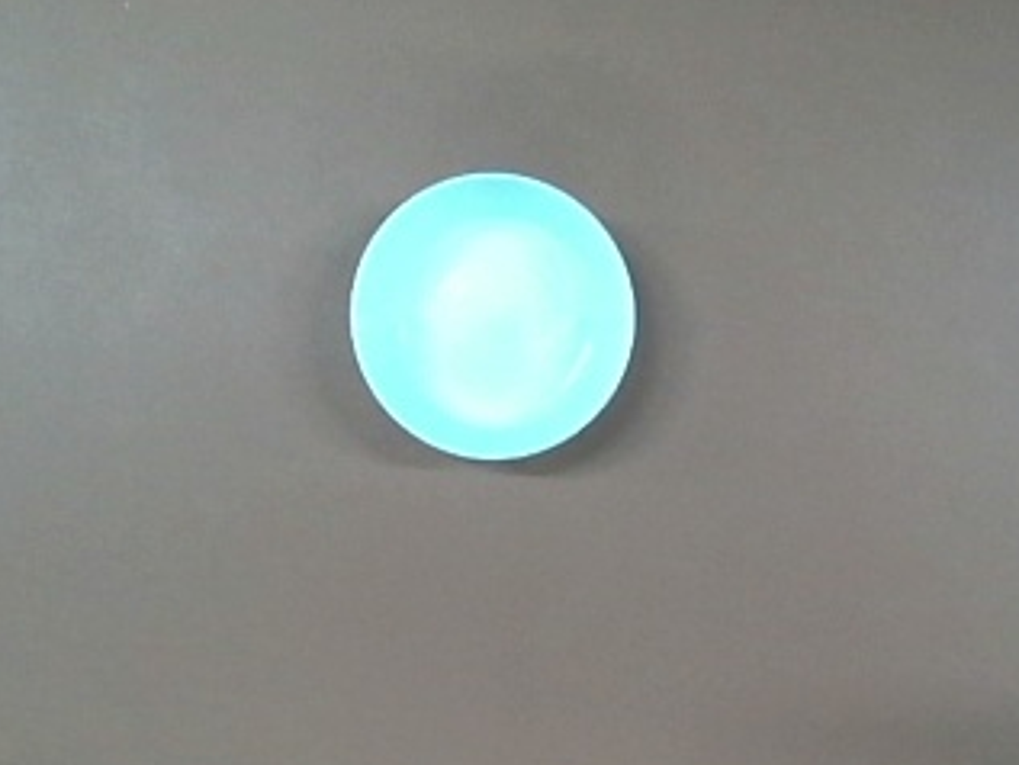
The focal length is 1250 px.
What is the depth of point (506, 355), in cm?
56.7
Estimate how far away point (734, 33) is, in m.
0.561
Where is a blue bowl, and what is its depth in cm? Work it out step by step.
Position in the image: (493, 316)
Edge pixels: (348, 318), (638, 318)
Size in pixels = 638 - 348 = 290 px
True size ≈ 12.7 cm
Distance = focal length × true size / size in pixels = 1250 × 12.7 / 290 = 54.7 cm
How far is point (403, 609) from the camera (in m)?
0.585
